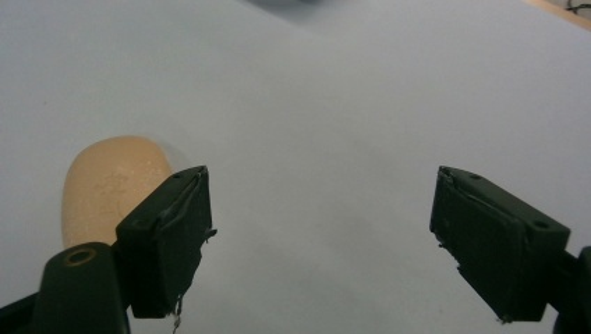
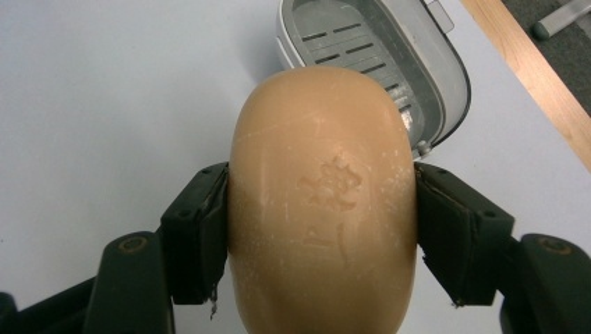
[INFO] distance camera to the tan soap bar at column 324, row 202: 3.0 inches
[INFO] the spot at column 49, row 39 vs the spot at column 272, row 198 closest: the spot at column 272, row 198
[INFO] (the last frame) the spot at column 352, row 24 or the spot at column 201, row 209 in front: the spot at column 201, row 209
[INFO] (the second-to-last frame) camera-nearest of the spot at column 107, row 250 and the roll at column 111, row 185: the spot at column 107, row 250
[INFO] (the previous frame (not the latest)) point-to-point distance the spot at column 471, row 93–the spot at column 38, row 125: 12.7 inches
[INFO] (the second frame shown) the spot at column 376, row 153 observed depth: 3.2 inches
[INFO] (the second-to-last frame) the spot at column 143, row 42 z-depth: 9.5 inches
